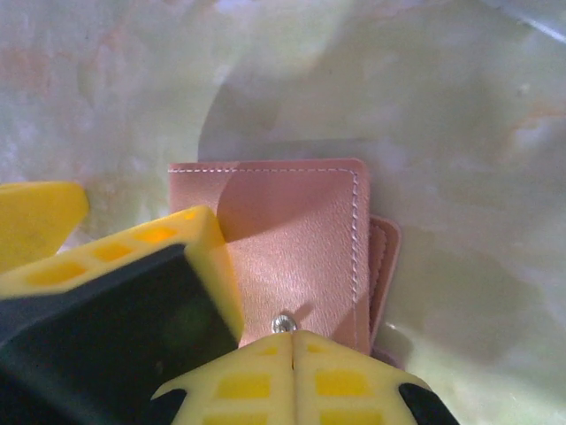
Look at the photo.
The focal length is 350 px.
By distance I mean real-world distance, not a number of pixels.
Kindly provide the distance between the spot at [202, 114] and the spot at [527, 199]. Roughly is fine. ~10cm
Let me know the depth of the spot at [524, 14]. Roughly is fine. ~7cm
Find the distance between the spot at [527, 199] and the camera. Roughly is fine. ~8cm
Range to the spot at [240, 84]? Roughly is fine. ~11cm
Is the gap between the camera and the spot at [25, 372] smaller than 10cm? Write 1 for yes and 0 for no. 1
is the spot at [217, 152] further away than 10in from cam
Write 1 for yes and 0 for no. 0
